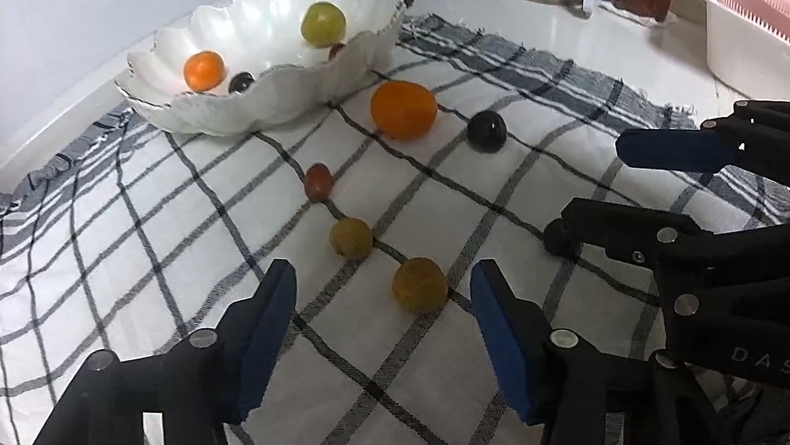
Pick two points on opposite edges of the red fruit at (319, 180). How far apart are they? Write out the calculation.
True span: about 2.5 cm
Opposite edges: (310, 201), (326, 165)
Apparent span = sqrt((326 - 310)^2 + (201 - 165)^2) = 39 px
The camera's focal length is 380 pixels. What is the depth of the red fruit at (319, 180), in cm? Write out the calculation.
Distance = focal length * true span / apparent span = 380 * 2.5 / 39 = 24.4 cm
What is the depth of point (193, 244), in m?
0.216
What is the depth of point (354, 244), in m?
0.188
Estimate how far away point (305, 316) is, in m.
0.175
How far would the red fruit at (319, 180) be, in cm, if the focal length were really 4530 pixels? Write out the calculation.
Distance = focal length * true span / apparent span = 4530 * 2.5 / 39 = 290.4 cm
